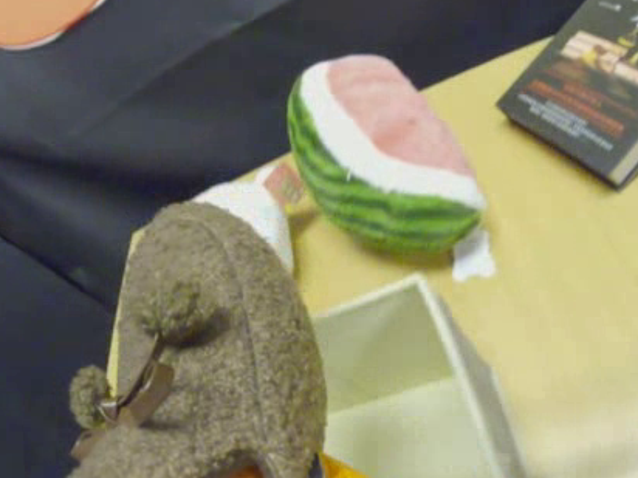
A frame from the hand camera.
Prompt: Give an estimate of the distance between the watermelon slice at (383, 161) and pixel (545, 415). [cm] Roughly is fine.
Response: approx 27 centimeters

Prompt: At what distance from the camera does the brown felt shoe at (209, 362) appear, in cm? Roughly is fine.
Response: Roughly 14 centimeters from the viewpoint.

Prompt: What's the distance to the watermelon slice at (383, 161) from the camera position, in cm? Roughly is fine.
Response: Maybe 41 centimeters.

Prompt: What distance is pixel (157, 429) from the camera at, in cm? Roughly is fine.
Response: Close to 14 centimeters.

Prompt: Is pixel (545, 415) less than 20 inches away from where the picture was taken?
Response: yep

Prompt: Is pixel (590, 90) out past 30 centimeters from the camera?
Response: yep

